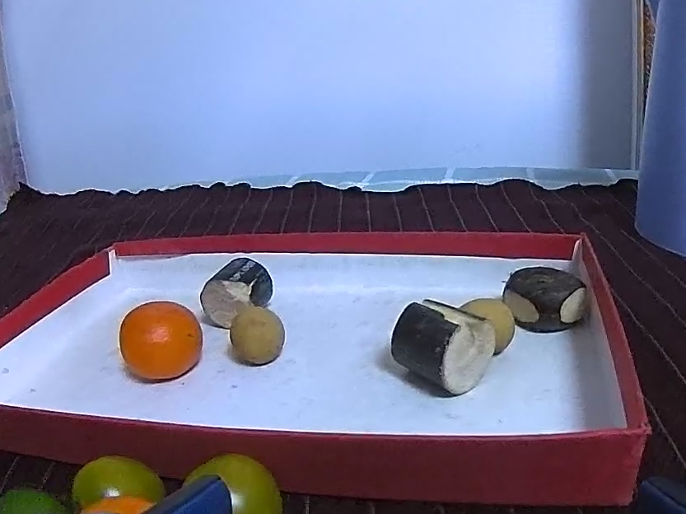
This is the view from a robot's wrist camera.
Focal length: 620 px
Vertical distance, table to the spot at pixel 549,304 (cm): 1.9
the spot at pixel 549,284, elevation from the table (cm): 2.4
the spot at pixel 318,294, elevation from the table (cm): 0.0
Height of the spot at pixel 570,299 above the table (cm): 2.0
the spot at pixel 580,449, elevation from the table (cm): 2.8
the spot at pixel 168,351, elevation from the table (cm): 1.8
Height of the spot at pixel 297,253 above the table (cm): 2.3
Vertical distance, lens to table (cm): 14.9
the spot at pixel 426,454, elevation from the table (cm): 2.6
